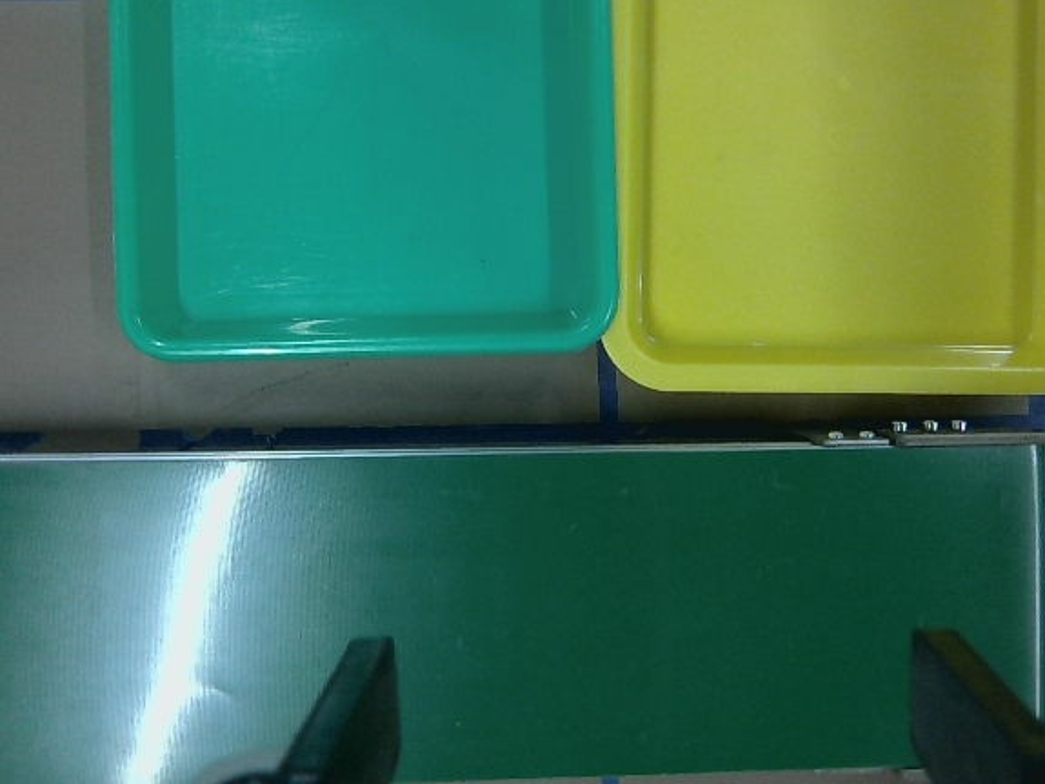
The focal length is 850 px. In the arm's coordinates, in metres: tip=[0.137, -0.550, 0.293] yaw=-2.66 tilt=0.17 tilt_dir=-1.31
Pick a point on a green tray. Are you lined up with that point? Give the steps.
Green tray: pixel (366, 97)
Going straight down, the gripper lands at: (596, 501)
Error right in the image ≈ -0.112 m
Error up in the image ≈ 0.205 m
Image right, in the arm's axes = (cos(yaw), sin(yaw)) = (cos(-2.66), sin(-2.66)) = (-0.886, -0.463)
Image up, in the arm's axes = (-sin(yaw), cos(yaw)) = (0.463, -0.886)
Move = error right * image right + error up * image up = -0.112 * (-0.886, -0.463) + 0.205 * (0.463, -0.886) = (0.194, -0.130) m
Target = tip + move = (0.137, -0.550) + (0.194, -0.130) = (0.331, -0.680) m
Length of the move = sqrt(0.194^2 + (-0.130)^2) = 0.234 m
Lined up (within 0.02 m)? 0.234 >= 0.02, so no
